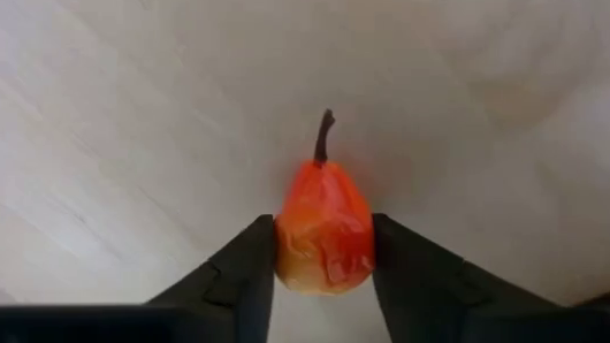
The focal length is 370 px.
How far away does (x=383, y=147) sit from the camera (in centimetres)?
9.7

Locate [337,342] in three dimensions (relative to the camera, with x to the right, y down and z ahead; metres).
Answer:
(0.012, 0.063, 0.138)

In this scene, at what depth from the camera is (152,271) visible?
131mm

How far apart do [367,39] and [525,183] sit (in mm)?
55

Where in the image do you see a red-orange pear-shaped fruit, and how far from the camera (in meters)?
(325, 227), 0.093 meters

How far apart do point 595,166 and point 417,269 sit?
56mm

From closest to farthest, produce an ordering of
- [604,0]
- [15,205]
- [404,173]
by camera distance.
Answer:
[604,0] → [404,173] → [15,205]

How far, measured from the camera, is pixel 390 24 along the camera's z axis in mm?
82

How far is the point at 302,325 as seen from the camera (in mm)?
135

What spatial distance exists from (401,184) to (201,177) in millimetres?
57

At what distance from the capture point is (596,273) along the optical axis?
10.9 cm

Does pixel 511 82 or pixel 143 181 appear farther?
pixel 143 181

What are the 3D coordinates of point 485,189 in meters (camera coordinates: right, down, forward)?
(0.047, 0.005, 0.100)

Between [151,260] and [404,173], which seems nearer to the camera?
[404,173]

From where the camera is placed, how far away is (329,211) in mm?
93

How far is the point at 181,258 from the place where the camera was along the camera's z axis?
0.13m

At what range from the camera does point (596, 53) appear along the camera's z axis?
0.08 meters
